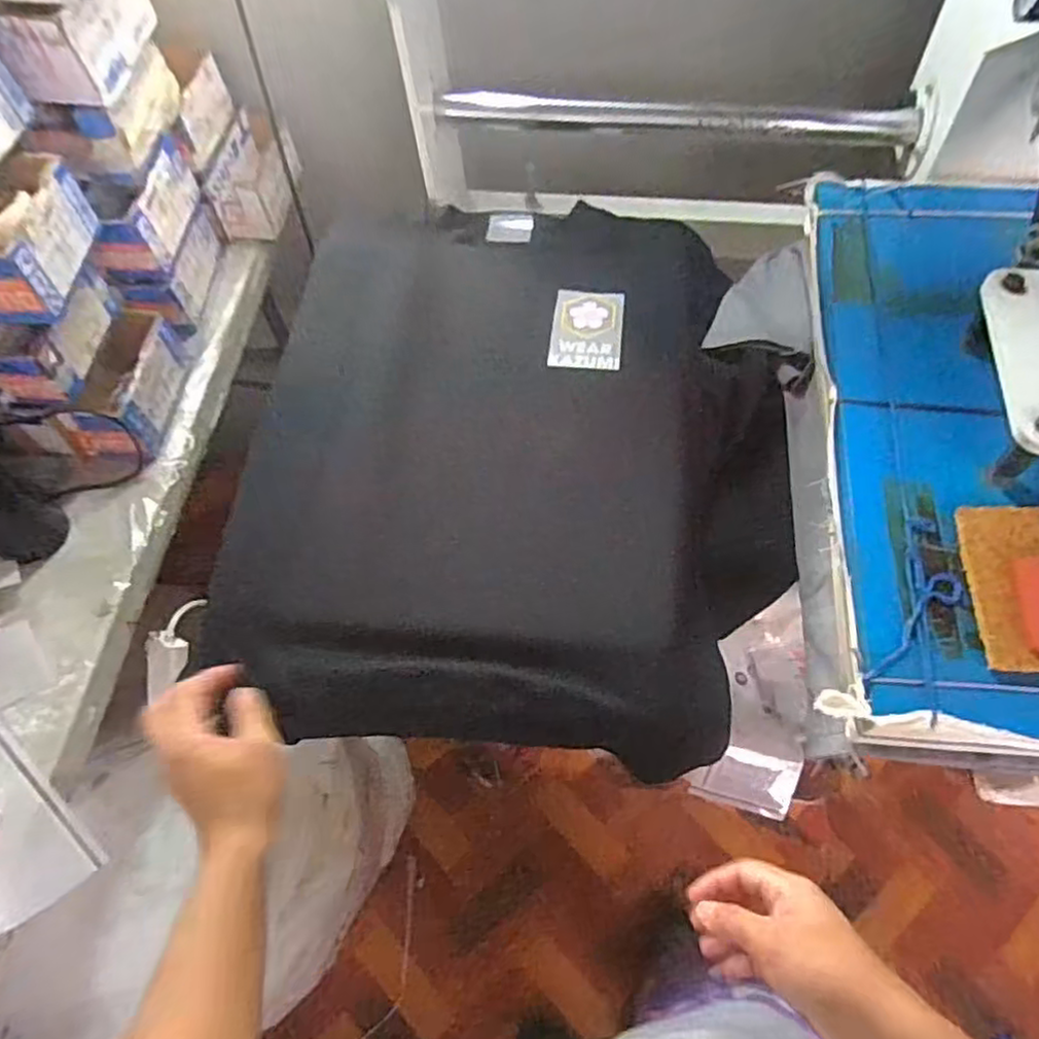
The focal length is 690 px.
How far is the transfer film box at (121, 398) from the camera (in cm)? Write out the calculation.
Endpoints: (160, 318), (98, 460)
Physical span ≈ 18.7 cm
Span in pixels = √((160 - 98)² + (460 - 318)²) = 155 px
Distance from the camera = focal length × physical span / span in pixels = 690 × 18.7 / 155 = 83.2 cm
